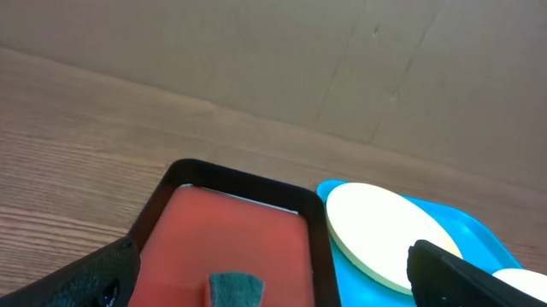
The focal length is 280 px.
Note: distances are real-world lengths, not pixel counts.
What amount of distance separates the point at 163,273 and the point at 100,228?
0.081 metres

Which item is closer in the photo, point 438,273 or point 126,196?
point 438,273

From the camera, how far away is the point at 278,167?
44.9cm

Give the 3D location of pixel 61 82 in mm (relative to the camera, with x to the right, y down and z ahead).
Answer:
(-365, -124, 469)

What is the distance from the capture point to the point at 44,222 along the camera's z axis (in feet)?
0.829

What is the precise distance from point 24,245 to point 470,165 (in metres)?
0.839

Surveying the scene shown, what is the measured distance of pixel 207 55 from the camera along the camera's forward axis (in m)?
0.541

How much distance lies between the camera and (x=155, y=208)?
0.879 ft

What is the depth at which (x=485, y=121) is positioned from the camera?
63.2cm

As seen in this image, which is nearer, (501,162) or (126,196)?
(126,196)

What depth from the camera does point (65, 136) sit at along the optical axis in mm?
360

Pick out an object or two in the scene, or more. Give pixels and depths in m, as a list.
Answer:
- sponge (234, 288): 0.224 m

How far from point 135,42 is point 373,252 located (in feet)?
1.788

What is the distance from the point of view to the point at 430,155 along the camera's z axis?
2.206ft

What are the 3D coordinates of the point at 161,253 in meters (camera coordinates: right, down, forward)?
(-0.105, 0.092, 0.256)

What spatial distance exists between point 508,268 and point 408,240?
0.158 metres

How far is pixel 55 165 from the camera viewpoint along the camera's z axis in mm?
313

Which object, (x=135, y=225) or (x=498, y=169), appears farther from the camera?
(x=498, y=169)
